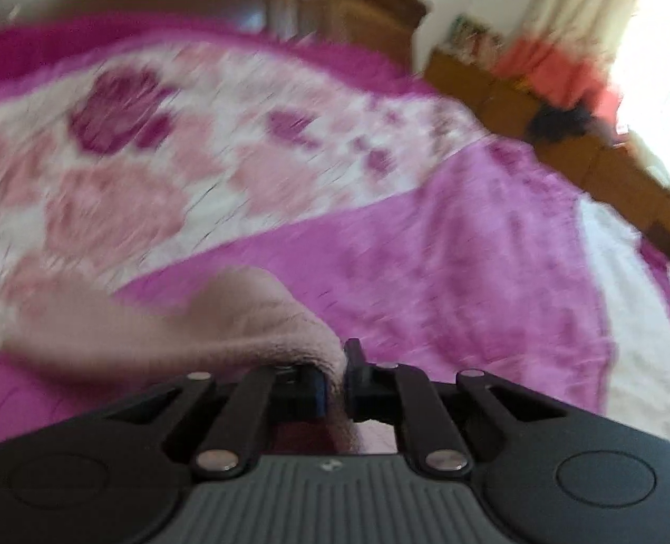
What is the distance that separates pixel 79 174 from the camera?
10.86 inches

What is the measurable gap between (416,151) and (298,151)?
35.8cm

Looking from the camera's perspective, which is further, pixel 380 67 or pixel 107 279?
pixel 380 67

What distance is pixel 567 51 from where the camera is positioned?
5.919 ft

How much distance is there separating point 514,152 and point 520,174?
156 mm

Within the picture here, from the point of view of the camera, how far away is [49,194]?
0.829ft

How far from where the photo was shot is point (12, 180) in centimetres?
24.0

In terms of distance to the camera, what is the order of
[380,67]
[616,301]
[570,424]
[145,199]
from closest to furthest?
[570,424], [145,199], [616,301], [380,67]

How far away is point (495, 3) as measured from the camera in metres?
2.058

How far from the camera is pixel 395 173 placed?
604 mm

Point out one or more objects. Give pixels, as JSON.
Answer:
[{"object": "dusty-pink knit sweater", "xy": [200, 327]}]

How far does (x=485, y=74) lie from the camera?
6.613 feet

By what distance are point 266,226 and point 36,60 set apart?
0.292 metres

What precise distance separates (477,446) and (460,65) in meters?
2.483

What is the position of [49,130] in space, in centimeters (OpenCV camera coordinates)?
(-26.3, -12.6, 27.1)

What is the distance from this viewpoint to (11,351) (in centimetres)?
16.5

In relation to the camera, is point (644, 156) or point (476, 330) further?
point (644, 156)

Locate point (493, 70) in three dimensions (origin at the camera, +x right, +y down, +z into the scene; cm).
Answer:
(100.7, -126.2, 209.7)
